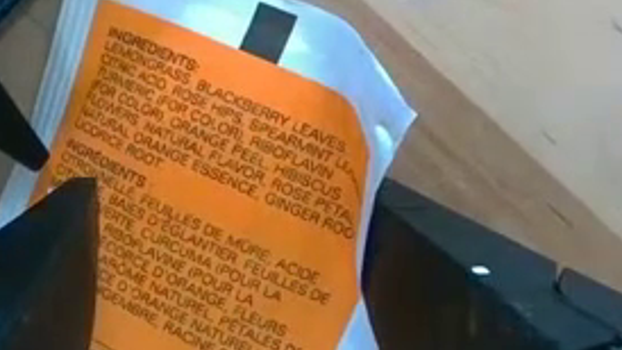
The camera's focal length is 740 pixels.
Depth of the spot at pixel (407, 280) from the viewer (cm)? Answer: 9.5 cm or so.
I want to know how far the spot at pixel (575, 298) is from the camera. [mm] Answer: It's 76 mm away.
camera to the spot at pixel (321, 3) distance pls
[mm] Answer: I'd estimate 110 mm.
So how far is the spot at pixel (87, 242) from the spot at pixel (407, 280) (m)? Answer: Best guess: 0.040 m.
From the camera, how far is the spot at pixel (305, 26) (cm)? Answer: Looks like 11.0 cm.
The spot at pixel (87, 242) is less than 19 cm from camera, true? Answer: yes
